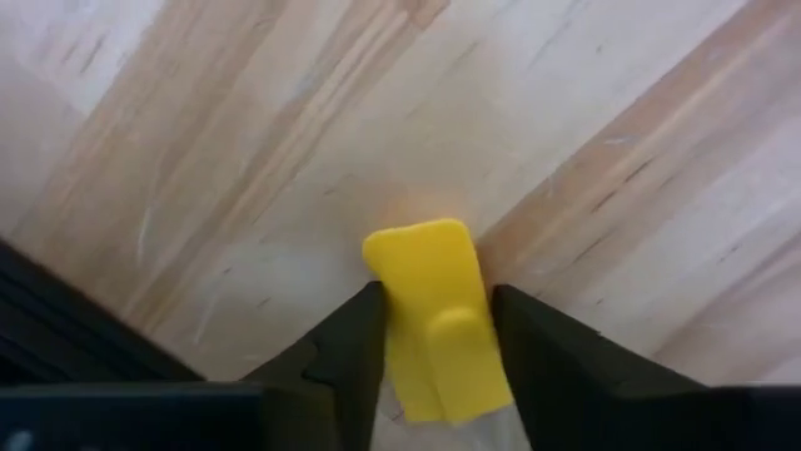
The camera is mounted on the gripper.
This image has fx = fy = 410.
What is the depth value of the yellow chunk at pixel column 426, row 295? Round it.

Its depth is about 10 cm.

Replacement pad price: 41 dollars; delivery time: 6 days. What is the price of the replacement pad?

41 dollars

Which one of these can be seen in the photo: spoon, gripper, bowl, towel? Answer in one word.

Gripper

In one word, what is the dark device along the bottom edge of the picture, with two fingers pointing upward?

Gripper

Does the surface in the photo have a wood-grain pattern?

Yes, the surface shows a wood-grain pattern.

